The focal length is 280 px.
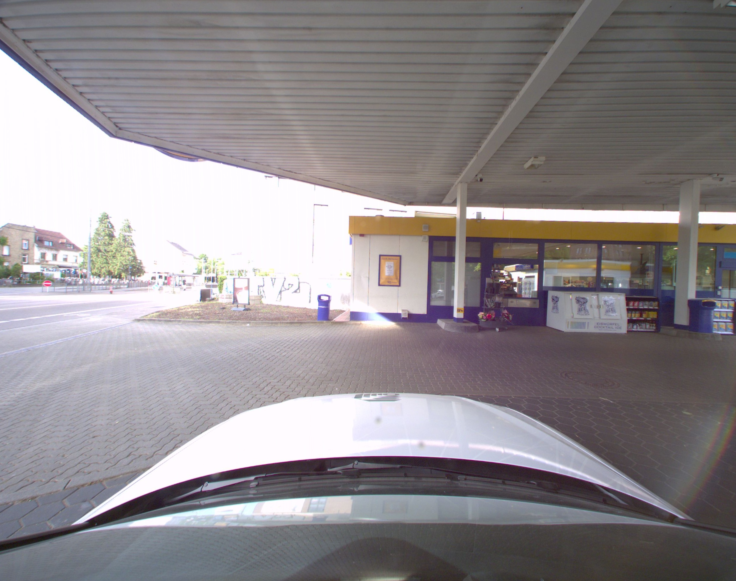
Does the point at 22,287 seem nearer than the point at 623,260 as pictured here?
No

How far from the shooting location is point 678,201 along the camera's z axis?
842 cm

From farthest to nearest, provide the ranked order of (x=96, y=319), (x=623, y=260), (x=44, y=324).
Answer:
(x=623, y=260) > (x=96, y=319) > (x=44, y=324)

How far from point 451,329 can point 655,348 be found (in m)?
4.70

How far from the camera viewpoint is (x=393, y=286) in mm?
9380

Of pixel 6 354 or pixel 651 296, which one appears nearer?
pixel 6 354

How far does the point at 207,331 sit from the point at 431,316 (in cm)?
728

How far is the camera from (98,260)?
60920 millimetres

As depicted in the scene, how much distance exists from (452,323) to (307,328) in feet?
14.5

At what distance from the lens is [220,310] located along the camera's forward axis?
13.0 m

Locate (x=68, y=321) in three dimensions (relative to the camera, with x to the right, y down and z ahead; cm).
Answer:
(-1269, 135, 1149)

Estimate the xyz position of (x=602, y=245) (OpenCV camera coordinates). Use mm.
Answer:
(7753, -1459, 9311)

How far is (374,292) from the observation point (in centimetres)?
939

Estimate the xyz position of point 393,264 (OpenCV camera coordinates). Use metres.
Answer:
(0.71, -0.83, 9.34)

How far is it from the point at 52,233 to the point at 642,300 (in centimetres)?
10873

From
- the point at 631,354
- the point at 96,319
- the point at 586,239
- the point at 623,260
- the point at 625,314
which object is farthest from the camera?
the point at 623,260

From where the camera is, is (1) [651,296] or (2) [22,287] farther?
(2) [22,287]

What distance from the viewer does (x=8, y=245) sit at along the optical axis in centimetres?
5737

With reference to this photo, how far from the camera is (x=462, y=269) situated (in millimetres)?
8363

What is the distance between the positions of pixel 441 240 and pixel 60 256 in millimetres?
97595

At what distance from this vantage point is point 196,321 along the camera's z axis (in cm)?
1008

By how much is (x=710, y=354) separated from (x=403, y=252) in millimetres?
7673

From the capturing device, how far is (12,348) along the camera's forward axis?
691 cm
